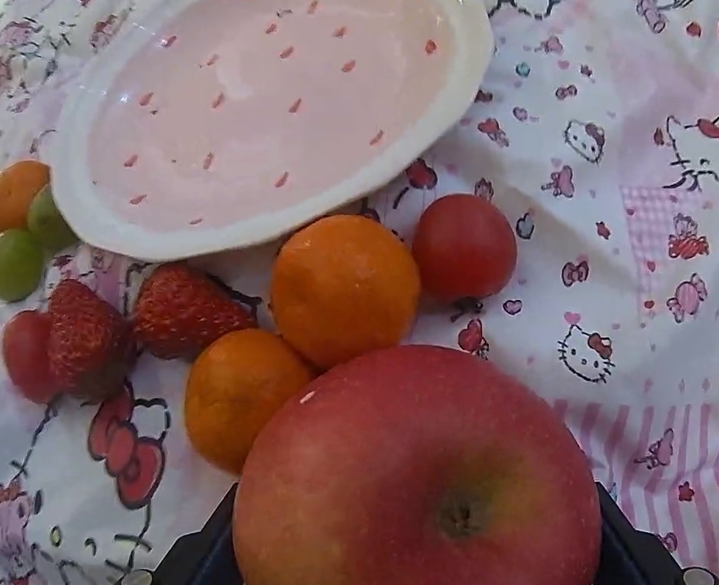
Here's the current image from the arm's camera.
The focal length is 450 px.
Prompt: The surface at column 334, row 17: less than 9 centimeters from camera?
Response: nope

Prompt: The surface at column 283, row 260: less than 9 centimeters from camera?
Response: nope

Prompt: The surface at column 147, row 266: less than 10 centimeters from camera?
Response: nope

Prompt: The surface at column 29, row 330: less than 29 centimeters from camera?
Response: yep

